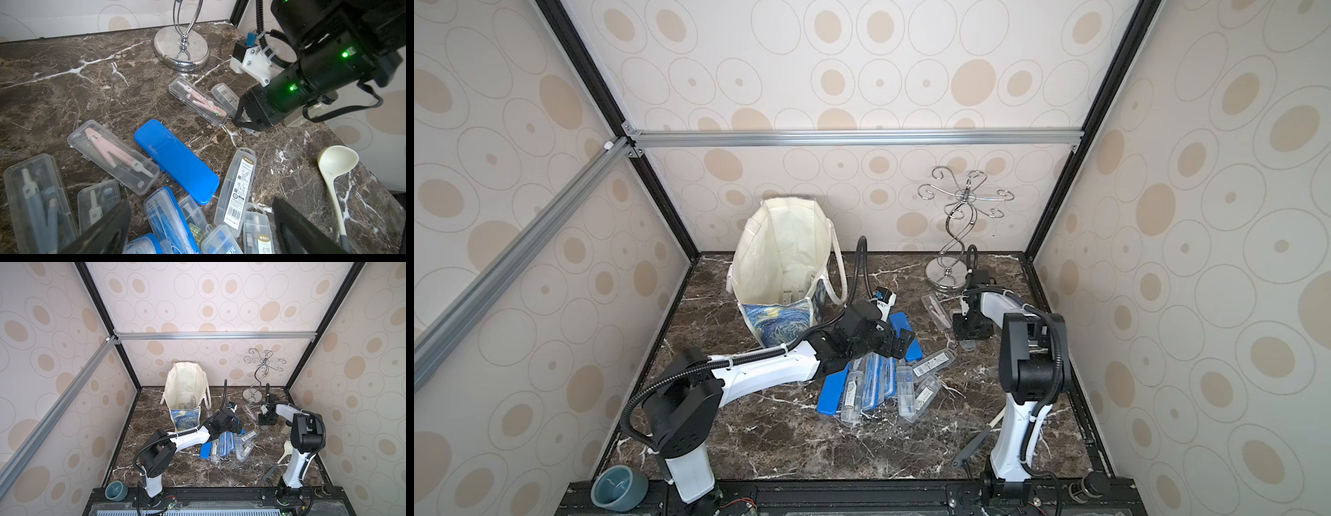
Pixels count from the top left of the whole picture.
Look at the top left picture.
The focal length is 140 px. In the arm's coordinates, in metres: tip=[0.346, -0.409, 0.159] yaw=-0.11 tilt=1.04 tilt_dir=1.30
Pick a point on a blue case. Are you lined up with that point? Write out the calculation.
Blue case: pixel (175, 161)
Where the gripper would land, going straight down: (179, 213)
Gap right in the picture ≈ -0.009 m
Gap up in the picture ≈ 0.069 m
Picture right, in the arm's axes = (cos(yaw), sin(yaw)) = (cos(-0.11), sin(-0.11)) = (0.994, -0.110)
Picture up, in the arm's axes = (-sin(yaw), cos(yaw)) = (0.110, 0.994)
Move = gap right × picture right + gap up × picture up = -0.009 × (0.994, -0.110) + 0.069 × (0.110, 0.994) = (-0.001, 0.070) m
New position = tip + move = (0.346, -0.409) + (-0.001, 0.070) = (0.345, -0.339) m
Distance to move = √((-0.001)² + 0.070²) = 0.070 m
Lined up (within 0.02 m)? 0.070 ≥ 0.02, so no
